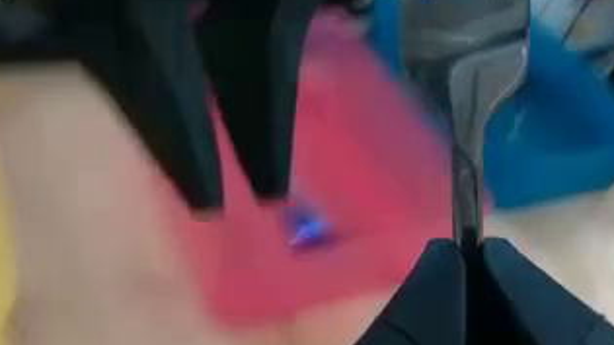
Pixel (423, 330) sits 0.070 m from the camera.
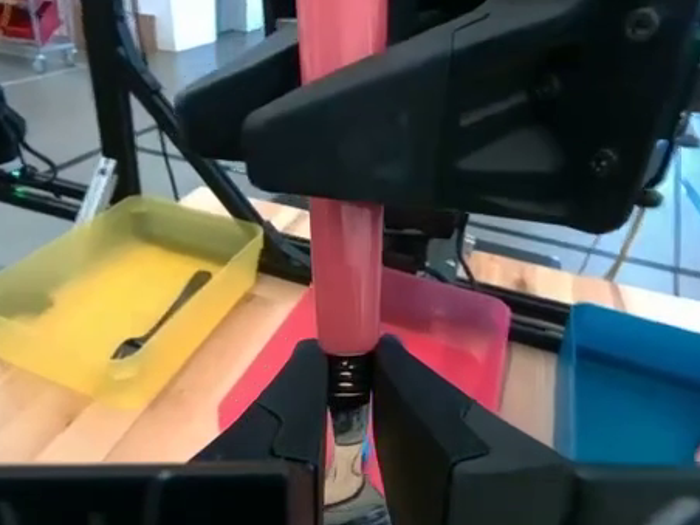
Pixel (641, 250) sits 2.581 m from the camera.
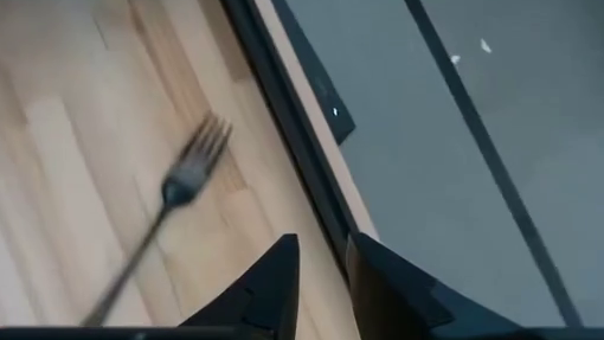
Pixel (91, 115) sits 0.256 m from the camera.
